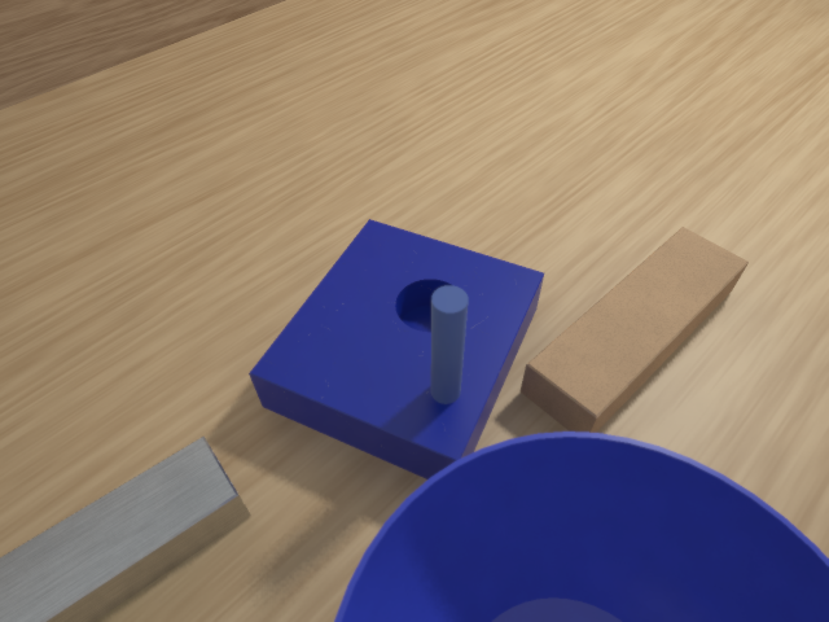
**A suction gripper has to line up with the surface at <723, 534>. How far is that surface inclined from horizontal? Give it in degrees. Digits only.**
71

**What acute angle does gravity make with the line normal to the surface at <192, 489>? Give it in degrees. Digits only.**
0

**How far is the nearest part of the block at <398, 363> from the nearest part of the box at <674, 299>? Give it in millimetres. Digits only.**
9

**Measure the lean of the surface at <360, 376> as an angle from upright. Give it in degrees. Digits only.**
90

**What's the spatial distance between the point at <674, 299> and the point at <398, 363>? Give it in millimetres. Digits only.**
139

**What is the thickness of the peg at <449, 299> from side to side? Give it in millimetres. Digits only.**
13

